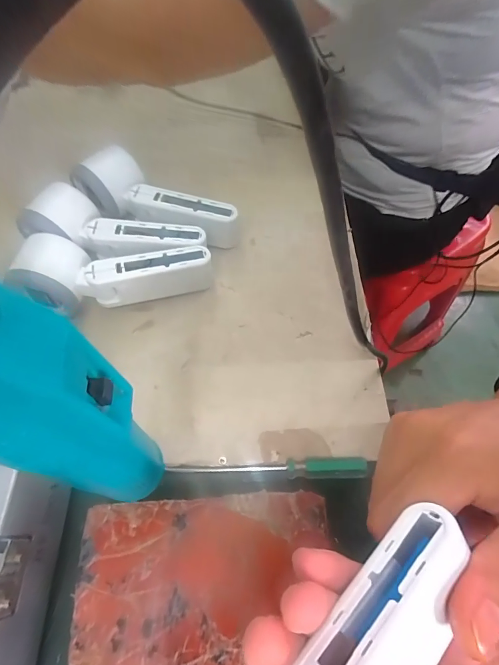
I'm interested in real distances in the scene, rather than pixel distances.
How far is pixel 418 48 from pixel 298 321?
0.319 metres

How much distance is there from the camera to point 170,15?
11.75 inches

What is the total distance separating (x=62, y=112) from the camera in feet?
1.496

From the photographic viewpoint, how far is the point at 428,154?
0.500 m

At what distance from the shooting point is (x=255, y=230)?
38.0cm

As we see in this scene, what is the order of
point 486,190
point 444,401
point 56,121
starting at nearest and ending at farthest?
point 56,121 < point 486,190 < point 444,401

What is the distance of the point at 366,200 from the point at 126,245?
15.95 inches

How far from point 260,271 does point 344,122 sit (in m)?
0.323

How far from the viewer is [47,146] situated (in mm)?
471

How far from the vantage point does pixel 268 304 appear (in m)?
0.338

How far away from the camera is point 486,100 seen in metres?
0.450

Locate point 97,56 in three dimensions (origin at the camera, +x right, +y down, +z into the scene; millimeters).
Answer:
(-137, -249, 341)

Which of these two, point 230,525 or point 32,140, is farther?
point 32,140

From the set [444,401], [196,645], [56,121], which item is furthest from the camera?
[444,401]

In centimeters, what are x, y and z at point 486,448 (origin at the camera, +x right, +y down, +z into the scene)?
(10.1, 5.0, 16.0)

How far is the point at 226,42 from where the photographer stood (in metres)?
0.329

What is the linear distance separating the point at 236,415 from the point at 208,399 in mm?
25

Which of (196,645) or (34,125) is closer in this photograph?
(196,645)

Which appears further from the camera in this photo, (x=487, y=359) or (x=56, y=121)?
(x=487, y=359)

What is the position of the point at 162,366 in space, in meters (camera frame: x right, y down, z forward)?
(-0.072, 0.028, 0.308)

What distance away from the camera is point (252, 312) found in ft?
1.090

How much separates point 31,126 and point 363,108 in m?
0.421

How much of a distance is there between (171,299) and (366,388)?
0.606 ft
